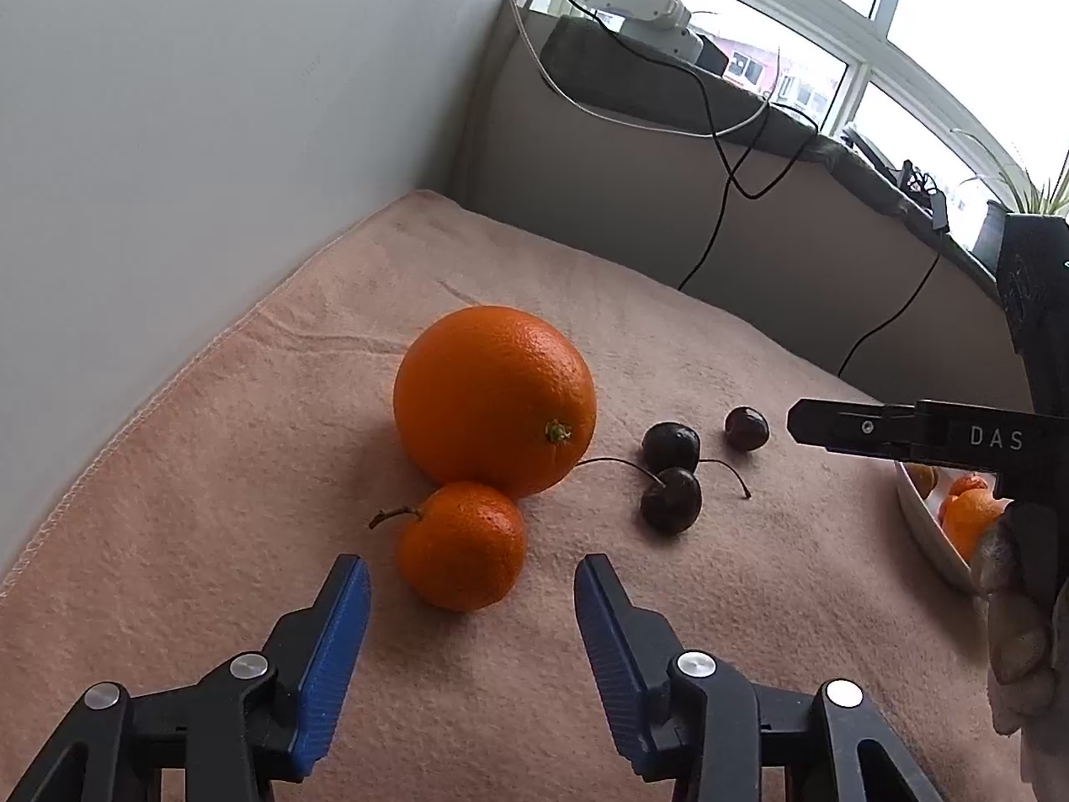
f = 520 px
Query: Determine the physical width of the small orange @ x=462, y=548. Use centimetres. Reply in plain English.
Result: Maybe 3.6 cm.
Query: From where this photo was taken, how far away is the small orange @ x=462, y=548, in centimetres? Reply in plain English.
Result: The camera is 12.9 cm from the small orange @ x=462, y=548.
